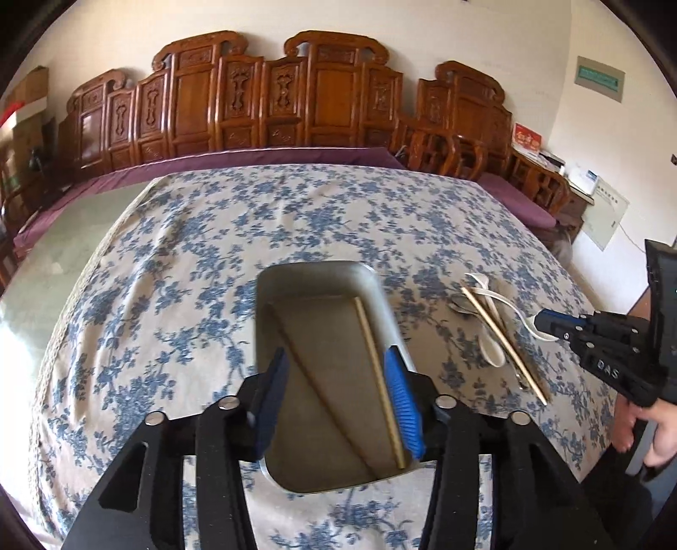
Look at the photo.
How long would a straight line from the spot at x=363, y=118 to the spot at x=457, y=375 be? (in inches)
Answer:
49.6 in
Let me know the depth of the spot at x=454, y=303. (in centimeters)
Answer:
32.1 cm
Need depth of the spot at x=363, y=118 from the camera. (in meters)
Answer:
1.094 m
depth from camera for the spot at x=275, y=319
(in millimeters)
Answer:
274 mm
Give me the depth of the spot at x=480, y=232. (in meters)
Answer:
0.479 m
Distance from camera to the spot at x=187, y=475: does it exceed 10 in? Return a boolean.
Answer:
false
